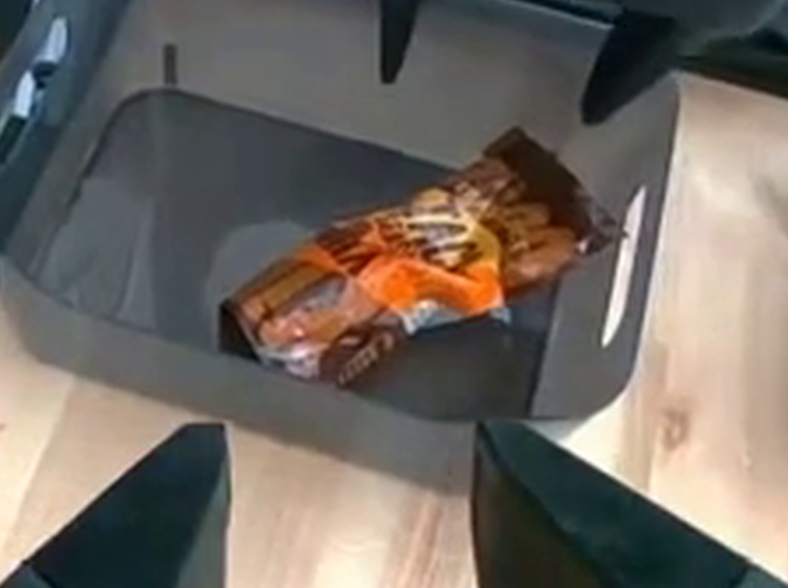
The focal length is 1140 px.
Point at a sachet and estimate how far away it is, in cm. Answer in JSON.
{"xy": [408, 267], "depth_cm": 34.4}
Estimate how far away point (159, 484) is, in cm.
8.9
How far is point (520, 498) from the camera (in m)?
0.088
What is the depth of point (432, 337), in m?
0.380
